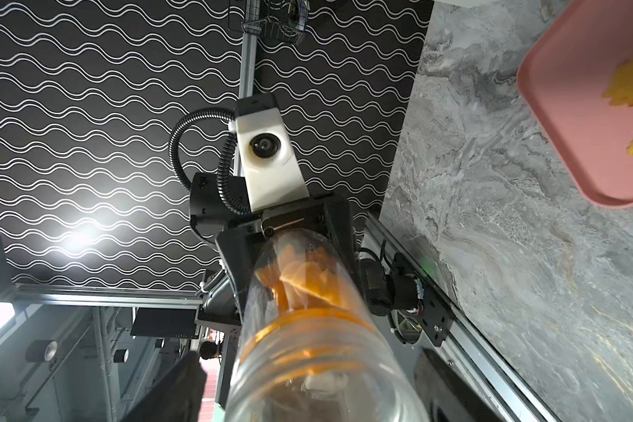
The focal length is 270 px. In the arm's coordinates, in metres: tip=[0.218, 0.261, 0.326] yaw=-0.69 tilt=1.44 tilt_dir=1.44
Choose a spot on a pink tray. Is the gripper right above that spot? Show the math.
Pink tray: at (594, 37)
Spot straight below the gripper: (313, 367)
Gap right in the picture ≈ 0.018 m
Gap up in the picture ≈ 0.295 m
Picture right, in the arm's axes = (cos(yaw), sin(yaw)) = (cos(-0.69), sin(-0.69)) = (0.771, -0.637)
Picture up, in the arm's axes = (-sin(yaw), cos(yaw)) = (0.637, 0.771)
Move = gap right × picture right + gap up × picture up = 0.018 × (0.771, -0.637) + 0.295 × (0.637, 0.771) = (0.202, 0.216) m
Target = tip + move = (0.218, 0.261) + (0.202, 0.216) = (0.420, 0.477) m
Distance to move = √(0.202² + 0.216²) = 0.296 m
Lined up (within 0.02 m)? 0.296 ≥ 0.02, so no
